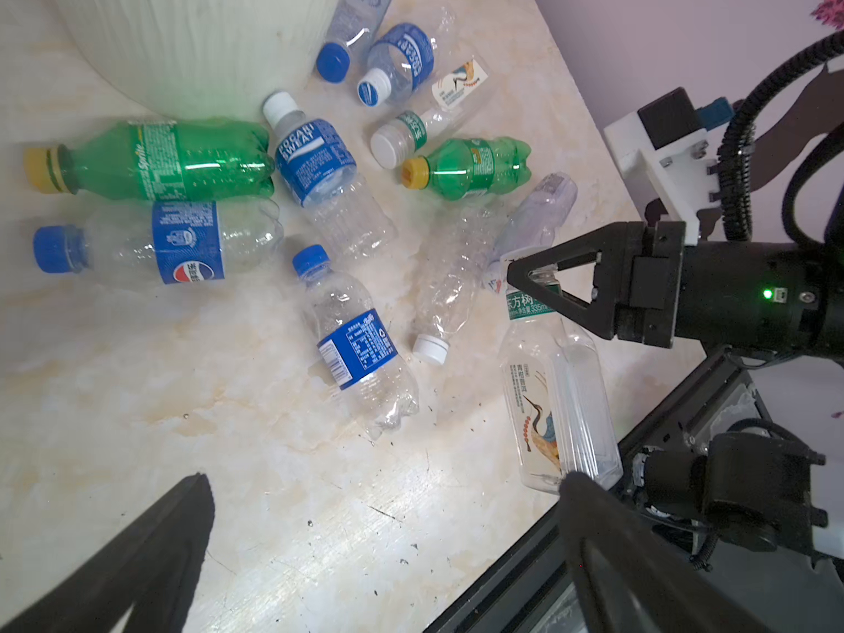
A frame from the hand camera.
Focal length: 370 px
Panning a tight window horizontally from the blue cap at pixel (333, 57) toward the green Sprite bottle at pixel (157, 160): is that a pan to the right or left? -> Left
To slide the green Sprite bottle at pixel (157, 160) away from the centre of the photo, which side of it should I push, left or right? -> Right
